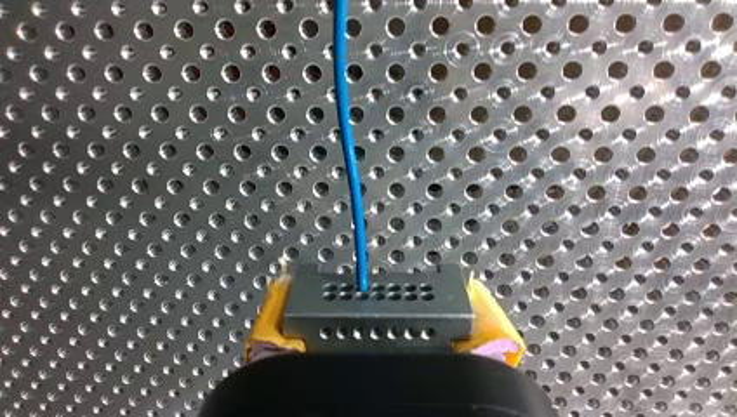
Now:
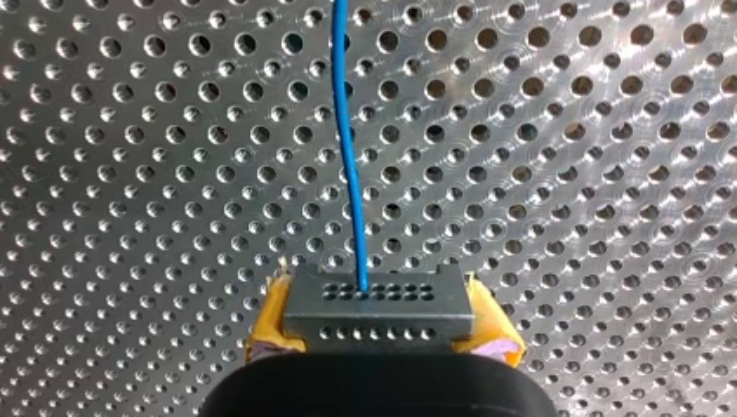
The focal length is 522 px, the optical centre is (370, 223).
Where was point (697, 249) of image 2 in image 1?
[676, 264]
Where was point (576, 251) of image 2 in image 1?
[564, 264]
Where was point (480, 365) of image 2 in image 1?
on the gripper
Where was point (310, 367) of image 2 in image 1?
on the gripper
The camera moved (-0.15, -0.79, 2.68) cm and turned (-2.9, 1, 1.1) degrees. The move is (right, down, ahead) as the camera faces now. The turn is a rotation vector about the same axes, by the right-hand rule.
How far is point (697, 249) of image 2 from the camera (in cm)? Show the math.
In image 1: (676, 264)
Lens distortion: small
Corrected for the turn = (676, 264) rotated by (2.9, -1, -1.1) degrees = (664, 232)
Shift in x = 664 - 697 = -33 px
Pixels from centre = 664 - 370 = 294 px
Depth = (focal length * move right - pixels from centre * move ahead) / shift = (522 * (-0.15) - 294 * 2.68) / (-33) = (-78.3 - 787.92) / (-33) = -866.22 / (-33) = 26.2 cm
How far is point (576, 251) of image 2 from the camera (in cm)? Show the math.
In image 1: (564, 264)
Lens distortion: small
Corrected for the turn = (564, 264) rotated by (2.9, -1, -1.1) degrees = (554, 234)
Shift in x = 554 - 576 = -22 px
Pixels from centre = 554 - 370 = 184 px
Depth = (focal length * move right - pixels from centre * move ahead) / shift = (522 * (-0.15) - 184 * 2.68) / (-22) = (-78.3 - 493.12) / (-22) = -571.42 / (-22) = 26.0 cm
